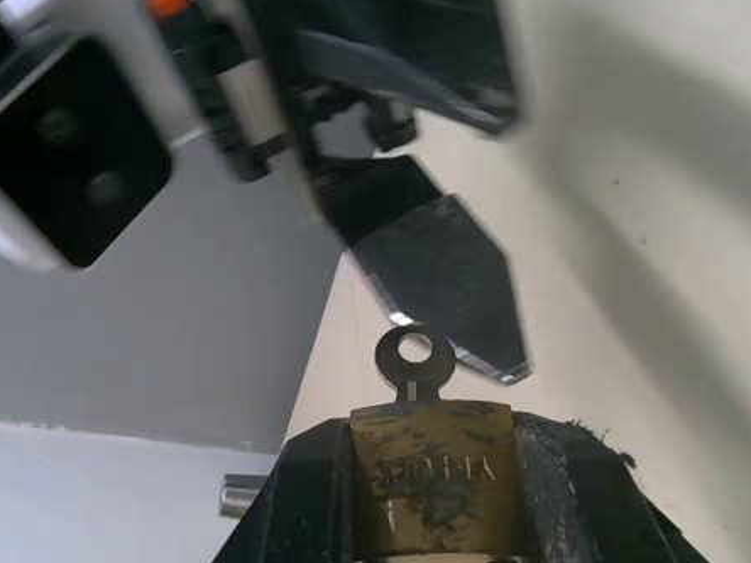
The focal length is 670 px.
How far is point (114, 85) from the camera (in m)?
0.137
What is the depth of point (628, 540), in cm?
6.6
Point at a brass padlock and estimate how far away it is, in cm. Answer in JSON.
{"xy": [437, 462], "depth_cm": 8.9}
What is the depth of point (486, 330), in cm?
13.3
